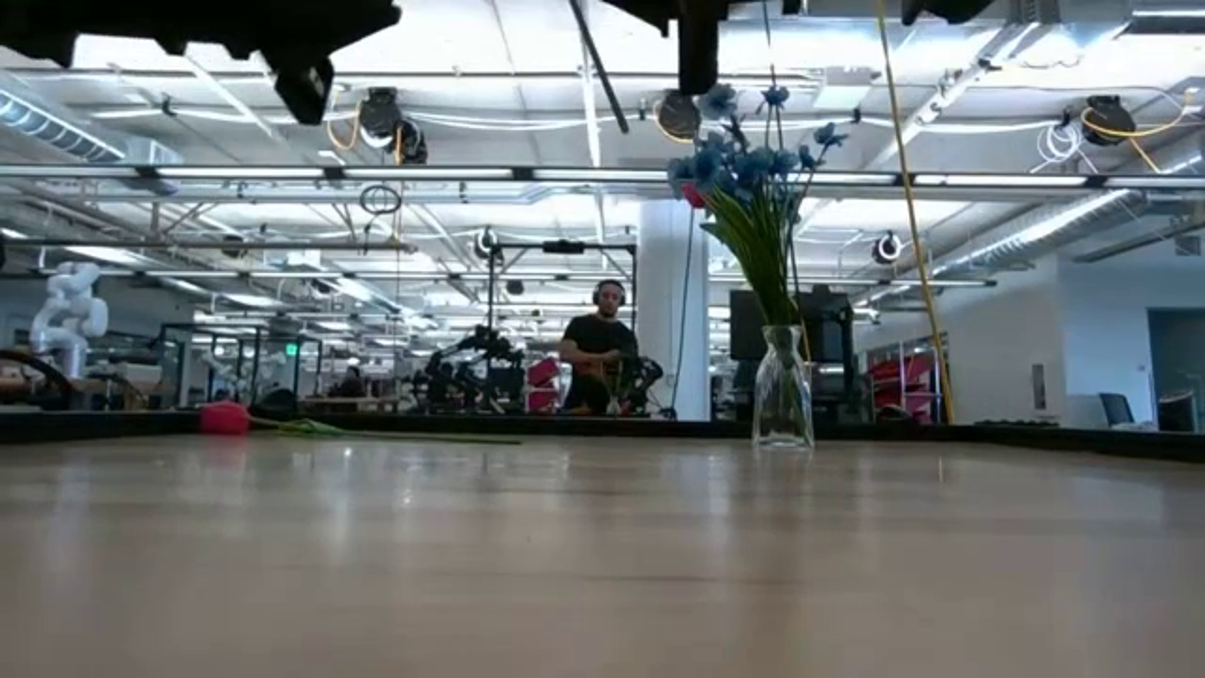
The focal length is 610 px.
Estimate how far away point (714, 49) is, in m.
0.40
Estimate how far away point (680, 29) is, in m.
0.45
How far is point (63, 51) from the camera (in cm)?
37.9
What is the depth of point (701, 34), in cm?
41.0
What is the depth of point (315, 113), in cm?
44.0
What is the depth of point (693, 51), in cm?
42.5
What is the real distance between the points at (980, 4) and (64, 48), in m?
0.55
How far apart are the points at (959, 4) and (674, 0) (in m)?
0.17
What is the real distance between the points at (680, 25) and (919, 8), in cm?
16.5
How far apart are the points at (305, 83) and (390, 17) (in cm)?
10.8
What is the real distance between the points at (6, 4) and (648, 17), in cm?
39.0
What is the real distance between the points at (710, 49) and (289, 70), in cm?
29.3
